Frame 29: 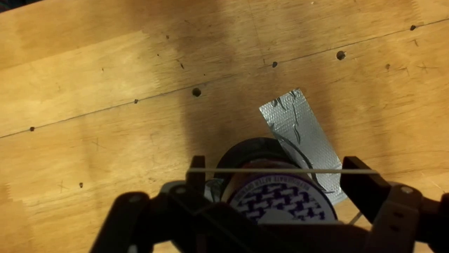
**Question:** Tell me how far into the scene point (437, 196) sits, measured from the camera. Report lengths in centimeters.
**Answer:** 26.2 cm

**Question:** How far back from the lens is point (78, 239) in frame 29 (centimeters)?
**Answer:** 28.9 cm

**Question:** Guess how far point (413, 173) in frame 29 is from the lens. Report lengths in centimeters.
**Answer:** 26.4 cm

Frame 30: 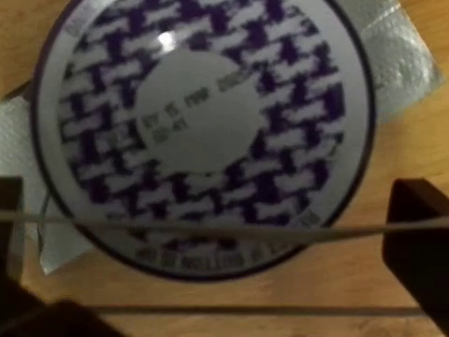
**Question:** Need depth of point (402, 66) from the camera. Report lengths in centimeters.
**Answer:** 26.9 cm

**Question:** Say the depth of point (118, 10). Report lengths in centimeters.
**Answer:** 12.7 cm

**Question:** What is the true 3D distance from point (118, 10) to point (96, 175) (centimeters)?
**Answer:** 3.2 cm

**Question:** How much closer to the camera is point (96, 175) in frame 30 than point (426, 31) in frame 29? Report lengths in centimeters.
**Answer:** 13.4 cm

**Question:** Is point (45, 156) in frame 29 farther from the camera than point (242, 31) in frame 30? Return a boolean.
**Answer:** true

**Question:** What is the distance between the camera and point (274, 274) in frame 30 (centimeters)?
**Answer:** 27.8 cm

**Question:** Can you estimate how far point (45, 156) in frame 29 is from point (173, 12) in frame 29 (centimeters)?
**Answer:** 21.7 cm

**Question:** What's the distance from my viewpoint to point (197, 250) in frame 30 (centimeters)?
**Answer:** 13.4 cm

